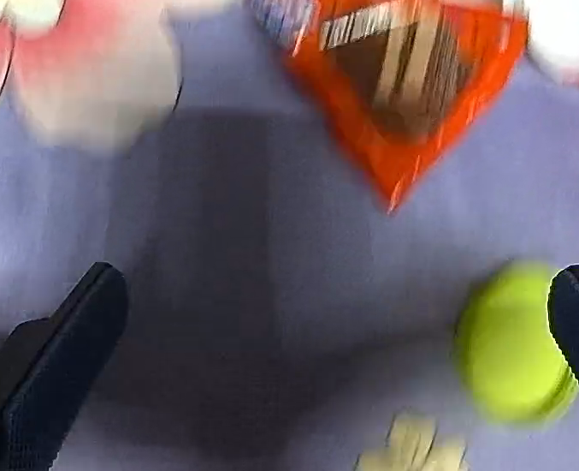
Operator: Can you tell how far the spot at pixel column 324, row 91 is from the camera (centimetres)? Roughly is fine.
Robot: 15 centimetres.
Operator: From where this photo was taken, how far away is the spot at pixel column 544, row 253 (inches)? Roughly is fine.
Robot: 7 inches.
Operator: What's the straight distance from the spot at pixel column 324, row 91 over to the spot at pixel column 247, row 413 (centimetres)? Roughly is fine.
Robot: 10 centimetres.
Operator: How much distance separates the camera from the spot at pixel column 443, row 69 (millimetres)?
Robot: 141 millimetres.
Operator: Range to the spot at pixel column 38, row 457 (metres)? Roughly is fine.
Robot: 0.08 metres.
